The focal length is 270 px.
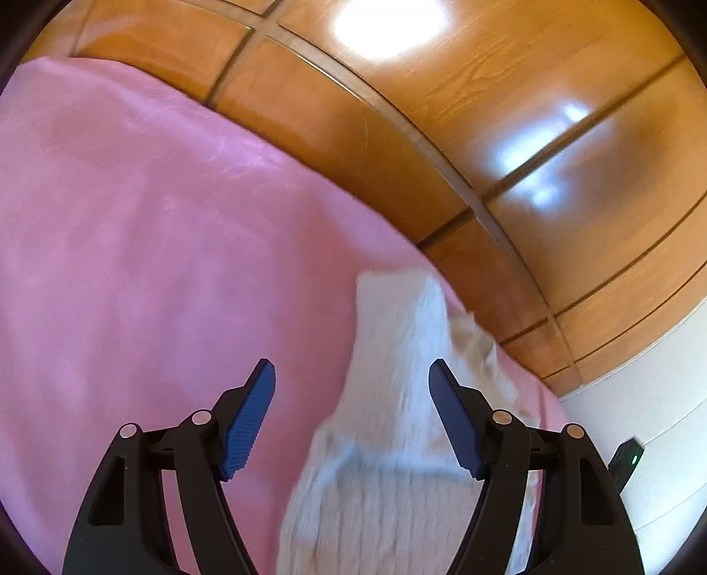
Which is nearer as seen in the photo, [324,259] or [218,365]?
[218,365]

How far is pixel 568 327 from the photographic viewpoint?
1.798 feet

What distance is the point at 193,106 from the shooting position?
8.67 inches

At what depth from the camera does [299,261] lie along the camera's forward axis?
22.8 centimetres

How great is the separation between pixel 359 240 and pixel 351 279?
0.061m

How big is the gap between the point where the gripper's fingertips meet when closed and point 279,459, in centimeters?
7.7

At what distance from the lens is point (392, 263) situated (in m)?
0.331

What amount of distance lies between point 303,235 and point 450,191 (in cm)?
22.8

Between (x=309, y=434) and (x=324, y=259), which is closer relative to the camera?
(x=309, y=434)

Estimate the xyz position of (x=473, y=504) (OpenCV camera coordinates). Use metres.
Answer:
(0.128, 0.221, 0.205)

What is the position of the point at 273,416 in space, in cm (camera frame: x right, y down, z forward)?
(-4.9, 7.4, 15.2)

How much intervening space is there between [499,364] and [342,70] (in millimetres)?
554

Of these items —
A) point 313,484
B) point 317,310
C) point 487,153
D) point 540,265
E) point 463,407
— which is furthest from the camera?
point 540,265

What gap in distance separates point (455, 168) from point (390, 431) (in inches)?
12.84

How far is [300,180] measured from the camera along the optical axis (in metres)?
0.280

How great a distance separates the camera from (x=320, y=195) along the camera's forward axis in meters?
0.292

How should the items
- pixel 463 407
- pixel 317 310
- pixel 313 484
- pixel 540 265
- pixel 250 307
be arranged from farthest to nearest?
1. pixel 540 265
2. pixel 317 310
3. pixel 250 307
4. pixel 313 484
5. pixel 463 407

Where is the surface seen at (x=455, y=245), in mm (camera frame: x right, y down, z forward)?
(166, -80, 412)

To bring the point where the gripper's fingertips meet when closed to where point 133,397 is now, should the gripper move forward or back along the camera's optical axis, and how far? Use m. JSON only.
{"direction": "back", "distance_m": 0.032}

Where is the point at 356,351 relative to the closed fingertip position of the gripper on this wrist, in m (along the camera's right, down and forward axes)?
(0.004, 0.010, 0.087)

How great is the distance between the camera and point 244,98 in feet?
0.852

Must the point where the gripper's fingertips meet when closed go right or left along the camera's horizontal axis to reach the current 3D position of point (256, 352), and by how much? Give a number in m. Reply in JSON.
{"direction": "left", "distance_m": 0.061}

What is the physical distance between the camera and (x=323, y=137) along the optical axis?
305mm

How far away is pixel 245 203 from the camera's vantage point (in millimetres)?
214

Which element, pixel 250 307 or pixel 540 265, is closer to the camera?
pixel 250 307

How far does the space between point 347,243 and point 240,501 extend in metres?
0.250

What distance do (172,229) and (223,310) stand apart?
7.1 centimetres
